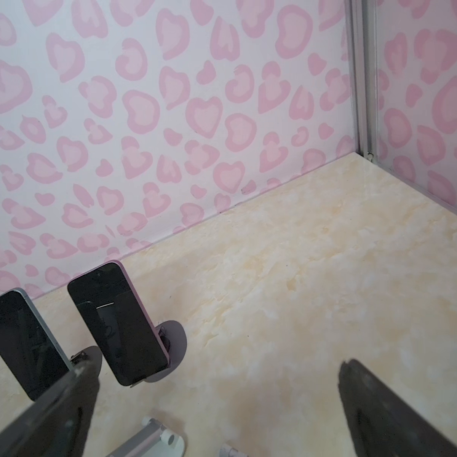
Hit the phone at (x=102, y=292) from its right side, as seen in the image: would it move toward the picture's middle?
1. yes 2. no
2.
From the camera's view, to sweep the phone away from the gripper, do you sweep to the right?
1. yes 2. no
2.
